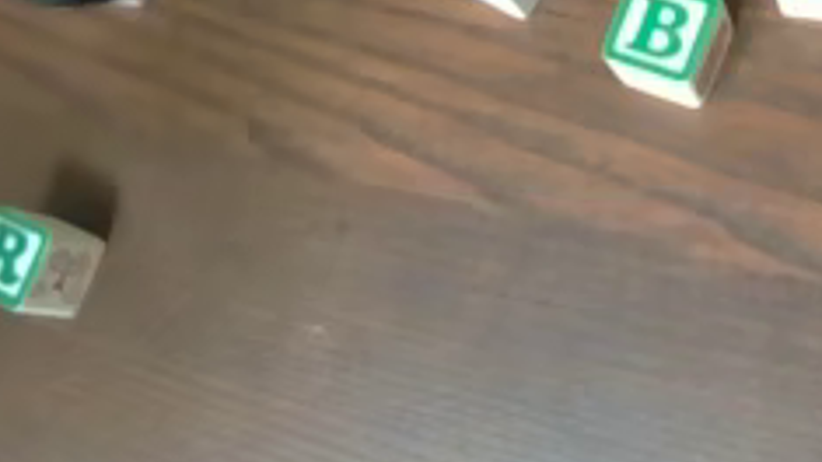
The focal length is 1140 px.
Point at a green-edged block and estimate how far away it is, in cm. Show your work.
Location: (666, 43)
Edge pixels: (614, 20), (720, 56)
Size in pixels = sqrt((720 - 614)^2 + (56 - 20)^2) = 112 px
Physical size ≈ 3.4 cm
Distance from the camera = focal length * physical size / size in pixels = 1140 * 3.4 / 112 = 34.6 cm
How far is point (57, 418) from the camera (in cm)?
40.5
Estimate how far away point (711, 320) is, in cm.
35.3
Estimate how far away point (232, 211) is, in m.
0.405
